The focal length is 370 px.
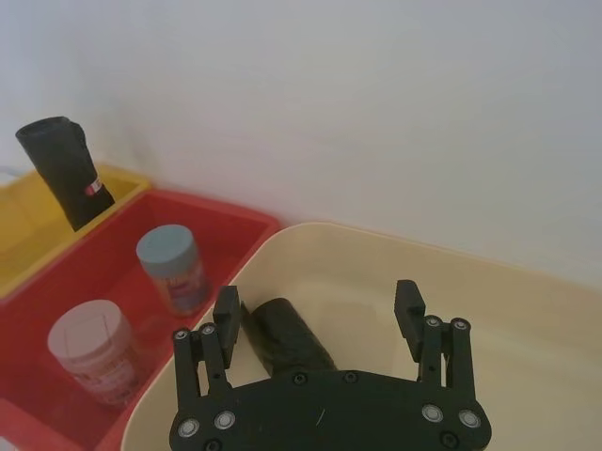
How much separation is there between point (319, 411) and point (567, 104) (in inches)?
8.65

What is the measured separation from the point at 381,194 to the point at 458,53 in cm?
12.7

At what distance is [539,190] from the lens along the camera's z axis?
24.9 cm

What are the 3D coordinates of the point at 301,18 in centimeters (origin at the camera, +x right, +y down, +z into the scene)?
(-0.1, -14.5, 25.7)

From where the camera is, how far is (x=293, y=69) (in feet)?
0.937

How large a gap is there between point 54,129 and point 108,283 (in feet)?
0.528

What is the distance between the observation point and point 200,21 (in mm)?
297

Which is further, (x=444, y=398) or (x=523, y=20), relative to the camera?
(x=523, y=20)

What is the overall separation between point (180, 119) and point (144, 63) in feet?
0.197

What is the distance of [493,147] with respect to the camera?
24.7 cm

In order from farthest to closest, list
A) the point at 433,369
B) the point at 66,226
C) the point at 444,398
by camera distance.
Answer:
the point at 66,226 > the point at 433,369 > the point at 444,398

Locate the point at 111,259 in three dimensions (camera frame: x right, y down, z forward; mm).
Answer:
(-201, 37, 387)

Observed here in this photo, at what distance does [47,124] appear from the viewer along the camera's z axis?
1.138ft

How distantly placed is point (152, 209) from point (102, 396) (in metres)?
0.209

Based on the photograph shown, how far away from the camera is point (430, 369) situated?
132 millimetres

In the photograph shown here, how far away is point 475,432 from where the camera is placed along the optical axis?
96 millimetres

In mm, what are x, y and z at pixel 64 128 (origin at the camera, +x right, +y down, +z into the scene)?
(-225, -91, 345)

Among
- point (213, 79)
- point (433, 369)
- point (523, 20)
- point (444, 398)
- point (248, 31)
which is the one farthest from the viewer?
point (213, 79)

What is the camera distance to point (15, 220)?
1.501 feet

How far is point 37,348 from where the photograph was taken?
33.2 centimetres

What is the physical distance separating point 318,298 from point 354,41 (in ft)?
0.752

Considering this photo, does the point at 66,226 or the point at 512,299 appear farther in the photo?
the point at 66,226

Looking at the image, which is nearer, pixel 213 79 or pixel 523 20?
pixel 523 20
